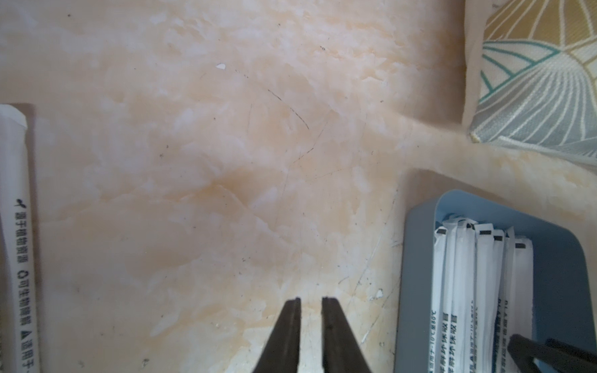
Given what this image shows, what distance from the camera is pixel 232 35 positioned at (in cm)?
19.8

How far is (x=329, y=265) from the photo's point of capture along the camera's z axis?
0.180m

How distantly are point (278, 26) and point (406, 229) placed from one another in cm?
21.3

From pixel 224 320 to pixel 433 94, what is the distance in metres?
0.292

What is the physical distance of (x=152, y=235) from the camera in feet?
0.506

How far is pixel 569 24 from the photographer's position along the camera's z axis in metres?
0.134

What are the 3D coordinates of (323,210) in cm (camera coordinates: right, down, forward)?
(2.2, 1.9, 18.9)

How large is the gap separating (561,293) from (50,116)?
0.456 m

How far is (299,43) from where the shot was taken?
0.215 m

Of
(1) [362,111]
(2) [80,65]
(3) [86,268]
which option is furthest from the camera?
(1) [362,111]

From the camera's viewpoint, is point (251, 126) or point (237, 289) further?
point (251, 126)

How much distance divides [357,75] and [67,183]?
242 millimetres

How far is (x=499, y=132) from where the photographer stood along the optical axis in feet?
0.476

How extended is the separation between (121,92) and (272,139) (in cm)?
11.0

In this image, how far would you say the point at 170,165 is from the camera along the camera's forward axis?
166 mm

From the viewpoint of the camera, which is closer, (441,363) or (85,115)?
(85,115)

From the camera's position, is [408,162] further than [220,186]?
Yes

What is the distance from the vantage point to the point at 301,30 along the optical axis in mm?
219

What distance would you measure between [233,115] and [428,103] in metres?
0.210

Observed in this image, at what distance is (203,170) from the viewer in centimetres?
17.1

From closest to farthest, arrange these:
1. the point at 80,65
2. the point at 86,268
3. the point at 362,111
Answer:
the point at 86,268 < the point at 80,65 < the point at 362,111

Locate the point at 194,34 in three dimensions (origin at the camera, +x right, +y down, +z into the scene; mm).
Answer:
(-85, -117, 189)

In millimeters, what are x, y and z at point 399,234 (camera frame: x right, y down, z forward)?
(93, 41, 203)
